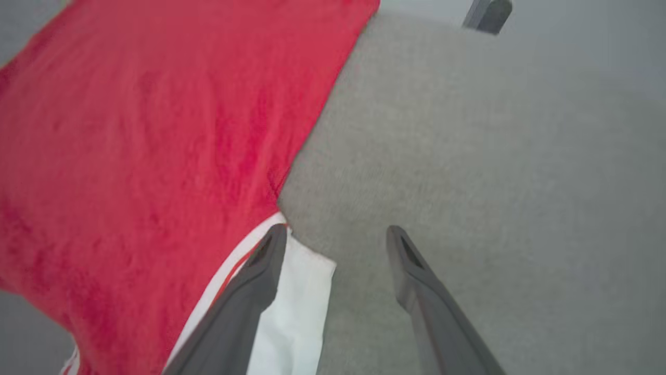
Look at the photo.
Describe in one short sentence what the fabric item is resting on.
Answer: The fabric item is lying on a flat grey surface.
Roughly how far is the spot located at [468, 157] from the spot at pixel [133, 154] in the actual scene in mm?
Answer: 282
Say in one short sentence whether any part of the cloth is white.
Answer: Yes, part of the cloth is white.
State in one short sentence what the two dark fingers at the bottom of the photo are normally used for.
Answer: They are normally used for gripping and picking up objects.
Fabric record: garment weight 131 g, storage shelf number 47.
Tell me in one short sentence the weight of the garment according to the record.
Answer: The garment weighs 131 g.
